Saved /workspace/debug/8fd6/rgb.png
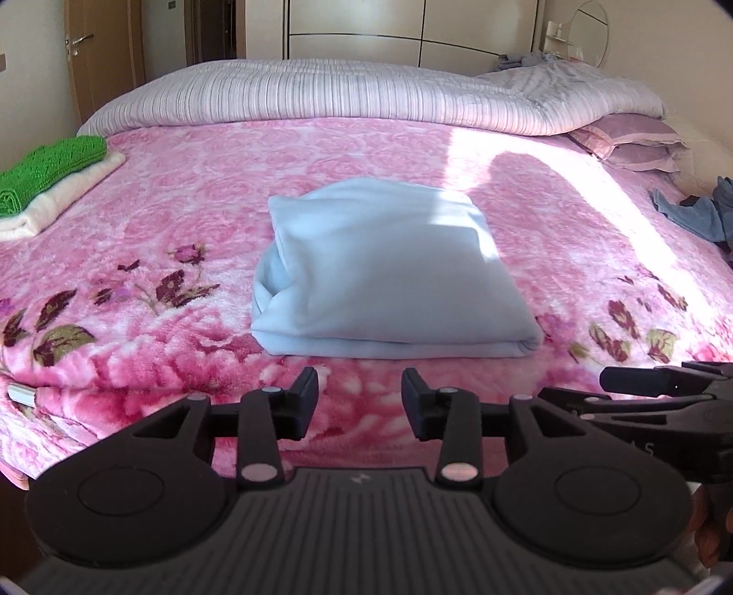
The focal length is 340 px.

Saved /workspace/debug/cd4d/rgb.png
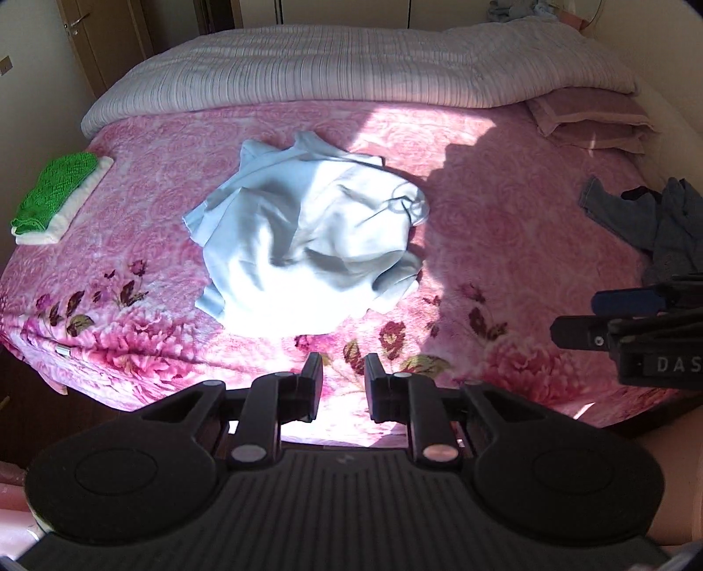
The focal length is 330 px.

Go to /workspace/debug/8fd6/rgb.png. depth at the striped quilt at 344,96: 30 in
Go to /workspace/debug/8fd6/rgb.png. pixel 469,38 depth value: 63 in
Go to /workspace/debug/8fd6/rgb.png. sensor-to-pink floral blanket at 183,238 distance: 14 in
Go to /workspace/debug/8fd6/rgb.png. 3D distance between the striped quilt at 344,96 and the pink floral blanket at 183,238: 24 in
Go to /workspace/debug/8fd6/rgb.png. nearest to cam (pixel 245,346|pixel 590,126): Pixel 245,346
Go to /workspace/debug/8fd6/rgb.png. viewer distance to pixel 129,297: 11 in
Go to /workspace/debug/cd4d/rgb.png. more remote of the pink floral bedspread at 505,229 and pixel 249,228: The pink floral bedspread at 505,229
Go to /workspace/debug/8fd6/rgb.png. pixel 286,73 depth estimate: 30 in
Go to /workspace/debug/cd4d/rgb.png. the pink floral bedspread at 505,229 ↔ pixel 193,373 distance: 24 in
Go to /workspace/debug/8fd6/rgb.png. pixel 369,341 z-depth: 10 in
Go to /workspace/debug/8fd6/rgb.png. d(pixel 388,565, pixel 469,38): 93 in
